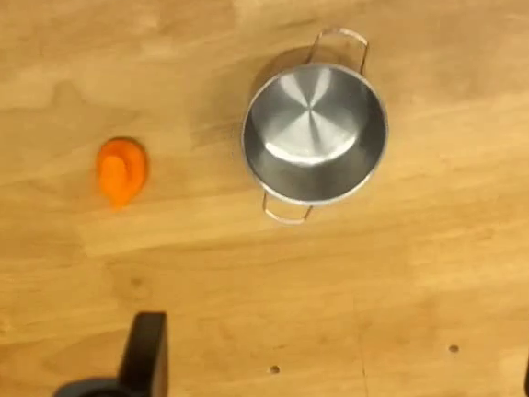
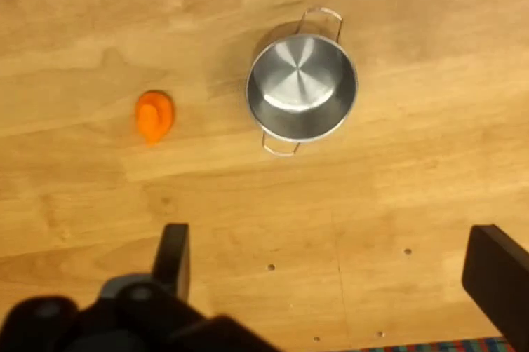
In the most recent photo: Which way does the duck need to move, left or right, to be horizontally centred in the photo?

right

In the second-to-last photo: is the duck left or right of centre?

left

